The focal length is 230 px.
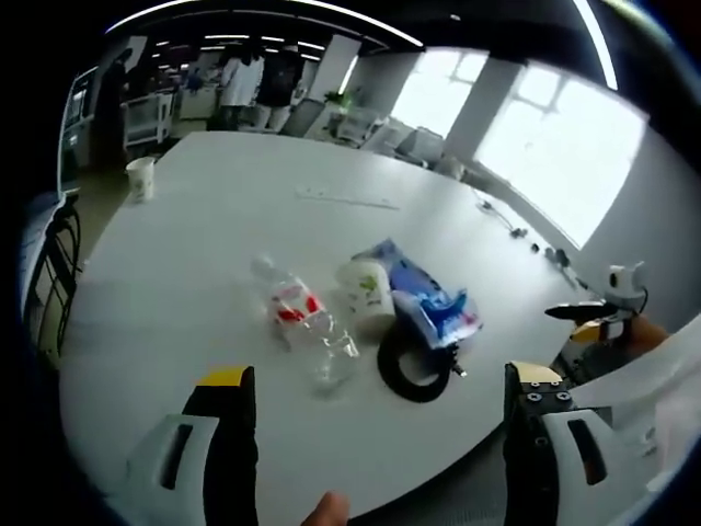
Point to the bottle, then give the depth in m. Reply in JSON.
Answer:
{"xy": [305, 318], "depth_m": 0.223}

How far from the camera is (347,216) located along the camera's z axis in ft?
1.707

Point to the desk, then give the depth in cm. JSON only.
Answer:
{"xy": [219, 219], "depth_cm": 35.2}

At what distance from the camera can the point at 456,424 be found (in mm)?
239

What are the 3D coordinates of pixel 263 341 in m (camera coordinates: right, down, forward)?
(-0.126, 0.083, 0.239)

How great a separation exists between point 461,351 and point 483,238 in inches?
22.51

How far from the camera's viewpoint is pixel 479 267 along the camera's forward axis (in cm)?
58.7

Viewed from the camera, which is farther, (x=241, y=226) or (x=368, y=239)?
(x=368, y=239)

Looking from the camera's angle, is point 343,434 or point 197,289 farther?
point 197,289

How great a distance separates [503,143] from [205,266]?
3049mm

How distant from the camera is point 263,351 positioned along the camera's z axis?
9.08 inches

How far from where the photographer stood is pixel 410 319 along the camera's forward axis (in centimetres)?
28.4

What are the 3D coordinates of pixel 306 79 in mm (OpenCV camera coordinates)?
(-1470, -4244, 3727)

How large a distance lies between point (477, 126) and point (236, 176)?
3.006 m

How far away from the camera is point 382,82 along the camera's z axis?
3.752m

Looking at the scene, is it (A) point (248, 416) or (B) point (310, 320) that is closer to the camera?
(A) point (248, 416)

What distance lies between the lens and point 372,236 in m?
0.496

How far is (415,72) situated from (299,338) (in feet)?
15.592

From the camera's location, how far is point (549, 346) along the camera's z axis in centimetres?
44.8
